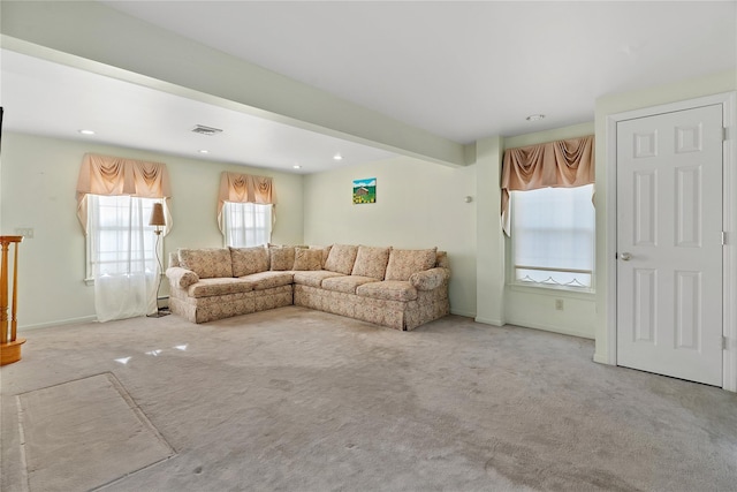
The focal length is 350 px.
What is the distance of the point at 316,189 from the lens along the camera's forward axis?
23.5 feet

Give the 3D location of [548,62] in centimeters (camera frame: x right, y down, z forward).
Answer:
(132, -134, 254)

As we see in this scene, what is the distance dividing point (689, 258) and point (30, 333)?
679cm

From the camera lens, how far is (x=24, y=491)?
5.21ft

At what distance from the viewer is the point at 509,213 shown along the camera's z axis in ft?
14.9

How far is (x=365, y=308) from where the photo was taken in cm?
477

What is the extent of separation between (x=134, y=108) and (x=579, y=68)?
13.2 feet

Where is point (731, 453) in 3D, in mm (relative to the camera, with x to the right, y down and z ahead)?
(1963, 1120, 1877)

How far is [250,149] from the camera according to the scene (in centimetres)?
513

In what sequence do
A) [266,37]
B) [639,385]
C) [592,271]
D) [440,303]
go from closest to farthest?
[266,37]
[639,385]
[592,271]
[440,303]

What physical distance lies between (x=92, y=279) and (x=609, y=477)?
5.90m

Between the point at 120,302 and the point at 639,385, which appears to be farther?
the point at 120,302

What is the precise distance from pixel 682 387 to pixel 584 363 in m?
0.67

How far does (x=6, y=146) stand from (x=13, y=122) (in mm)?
526

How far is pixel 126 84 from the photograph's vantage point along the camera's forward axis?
290 centimetres

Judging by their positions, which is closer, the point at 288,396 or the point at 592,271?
the point at 288,396

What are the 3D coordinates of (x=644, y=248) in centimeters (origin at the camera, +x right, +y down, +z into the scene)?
(236, 2, 298)

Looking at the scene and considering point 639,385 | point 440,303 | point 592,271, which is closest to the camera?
point 639,385

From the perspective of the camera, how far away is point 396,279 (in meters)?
5.11

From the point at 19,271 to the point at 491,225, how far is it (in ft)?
19.5

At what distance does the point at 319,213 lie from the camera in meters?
7.11

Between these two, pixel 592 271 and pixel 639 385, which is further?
pixel 592 271

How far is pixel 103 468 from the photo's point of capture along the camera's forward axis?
1763 millimetres
